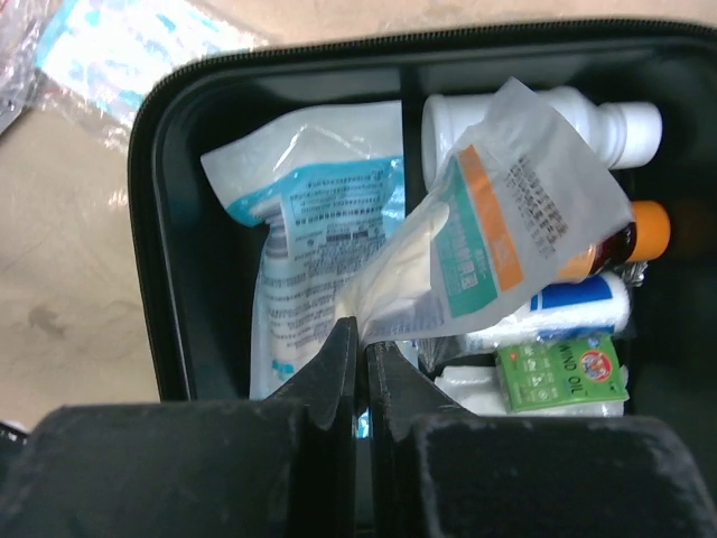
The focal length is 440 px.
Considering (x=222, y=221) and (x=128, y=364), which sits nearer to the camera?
(x=222, y=221)

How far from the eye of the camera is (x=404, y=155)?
0.707ft

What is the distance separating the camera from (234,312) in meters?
0.212

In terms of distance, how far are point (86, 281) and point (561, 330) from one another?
0.250 metres

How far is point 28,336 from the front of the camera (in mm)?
246

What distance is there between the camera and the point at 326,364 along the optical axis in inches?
3.93

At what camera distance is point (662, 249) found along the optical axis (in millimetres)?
200

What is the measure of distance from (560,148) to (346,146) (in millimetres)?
103

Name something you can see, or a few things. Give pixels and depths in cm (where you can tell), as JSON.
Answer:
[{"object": "clear packet", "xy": [510, 219]}, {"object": "green sachet", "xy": [561, 371], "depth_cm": 21.8}, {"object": "blue-printed pouch", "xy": [319, 225], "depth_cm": 20.6}, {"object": "white bottle", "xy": [578, 116], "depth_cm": 18.0}, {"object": "orange-capped bottle", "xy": [648, 230], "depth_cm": 19.7}]

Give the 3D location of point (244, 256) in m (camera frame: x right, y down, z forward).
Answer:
(-0.060, -0.010, 0.216)

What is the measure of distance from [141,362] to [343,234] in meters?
0.141

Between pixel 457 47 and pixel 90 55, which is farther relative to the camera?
pixel 90 55

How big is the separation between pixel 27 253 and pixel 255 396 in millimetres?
149

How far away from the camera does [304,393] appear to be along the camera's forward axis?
8.3 centimetres

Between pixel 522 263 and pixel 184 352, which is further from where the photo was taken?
pixel 184 352

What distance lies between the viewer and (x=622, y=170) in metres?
0.222

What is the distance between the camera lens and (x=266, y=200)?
7.70 inches

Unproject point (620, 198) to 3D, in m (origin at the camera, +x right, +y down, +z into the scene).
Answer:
(0.064, -0.020, 0.111)
